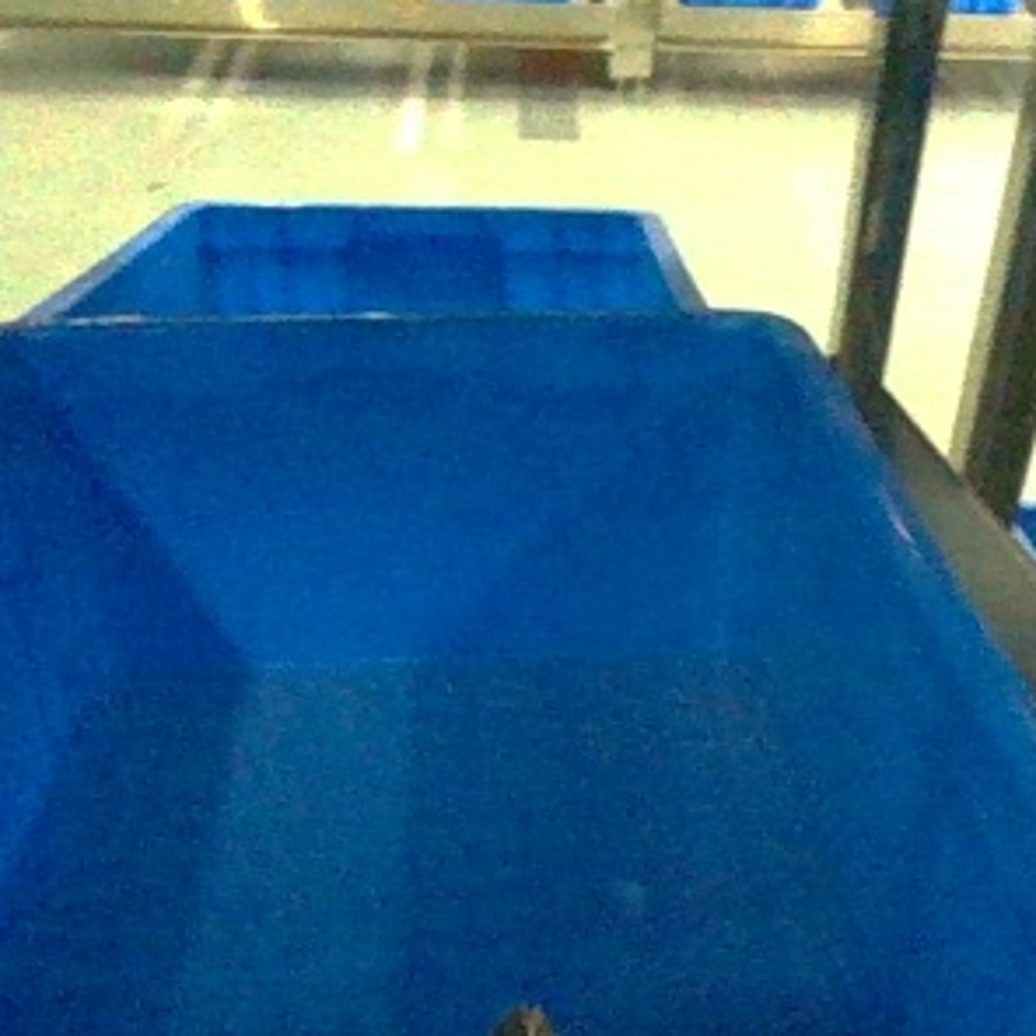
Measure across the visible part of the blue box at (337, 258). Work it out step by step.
Actual span ≈ 33.2 cm
Opposite edges: (98, 262), (672, 253)
Span in the image = √((672 - 98)² + (262 - 253)²) = 574 px
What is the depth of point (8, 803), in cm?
49.9
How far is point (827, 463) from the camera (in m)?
0.49
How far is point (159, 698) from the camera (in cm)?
60.3
